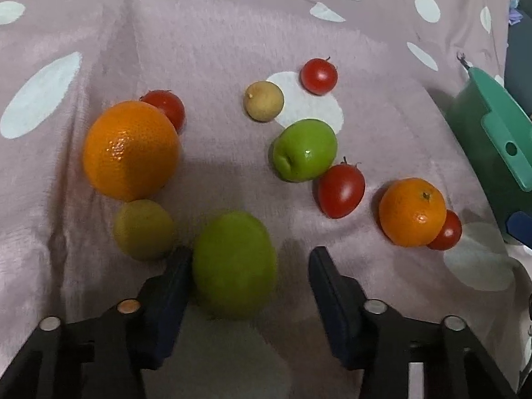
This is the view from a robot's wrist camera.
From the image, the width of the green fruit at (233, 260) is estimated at 32 mm.
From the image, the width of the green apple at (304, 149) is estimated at 41 mm.
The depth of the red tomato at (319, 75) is 206 mm.
